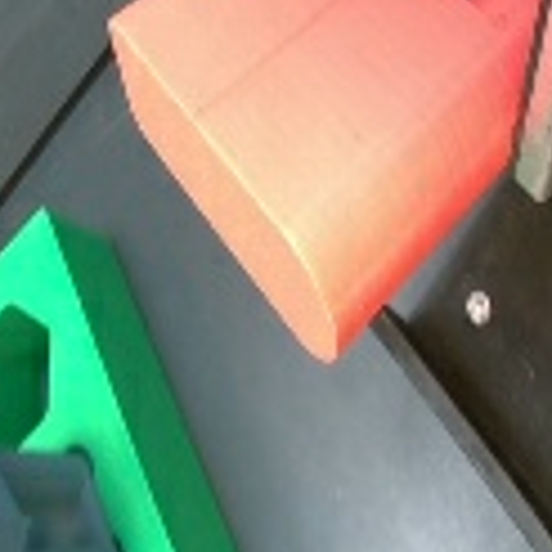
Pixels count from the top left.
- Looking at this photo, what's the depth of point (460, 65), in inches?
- About 5.2 inches.
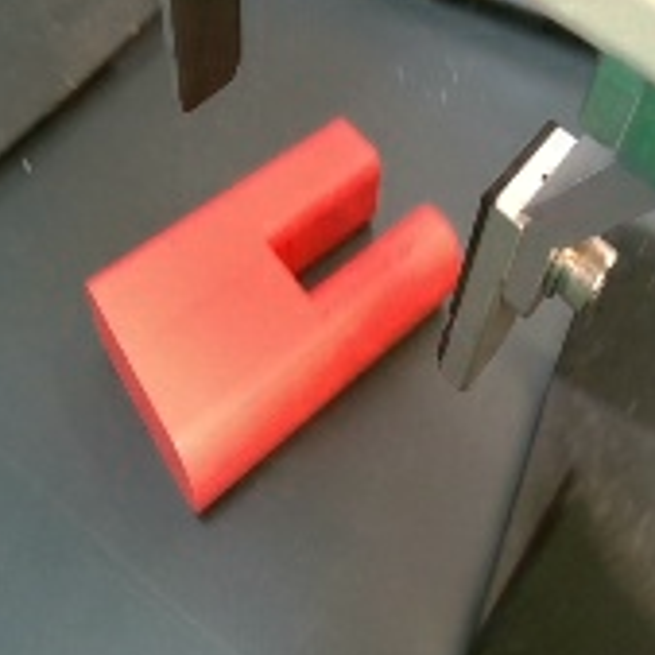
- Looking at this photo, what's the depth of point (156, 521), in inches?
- About 6.6 inches.
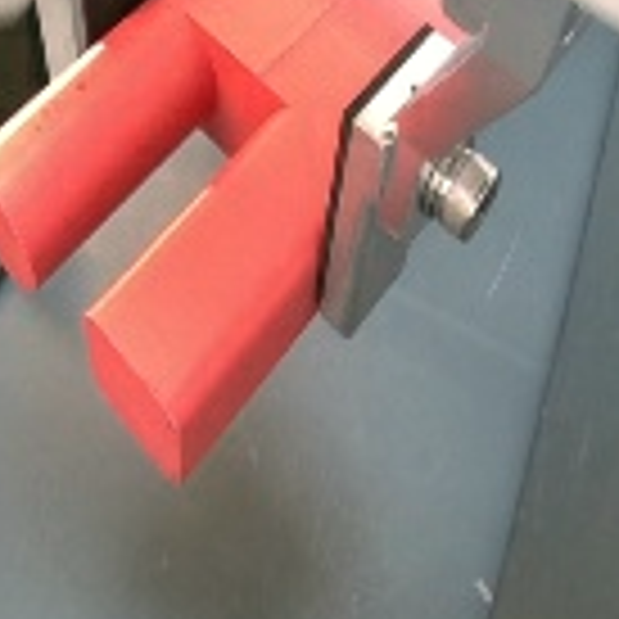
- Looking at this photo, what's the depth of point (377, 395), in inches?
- About 10.9 inches.
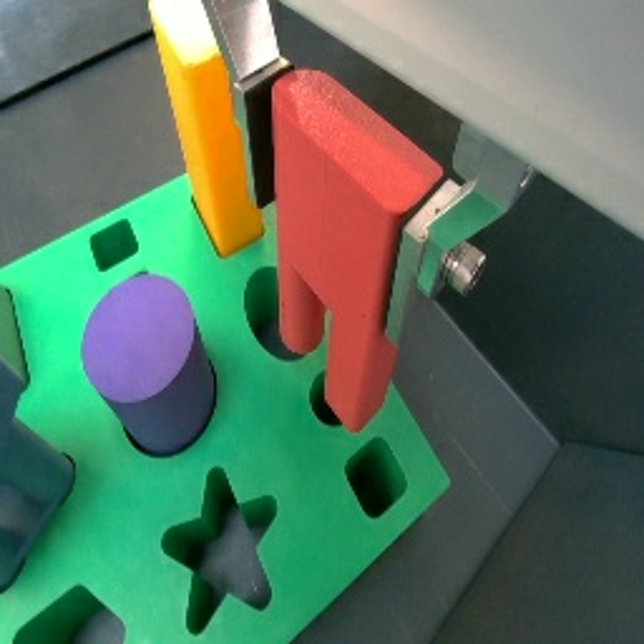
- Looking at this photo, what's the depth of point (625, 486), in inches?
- About 8.6 inches.
